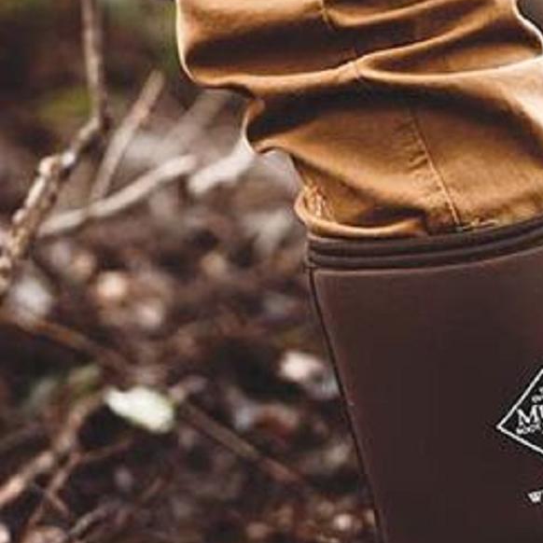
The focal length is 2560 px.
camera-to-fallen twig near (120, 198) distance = 6.9 ft
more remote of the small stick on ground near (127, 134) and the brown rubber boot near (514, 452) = The small stick on ground
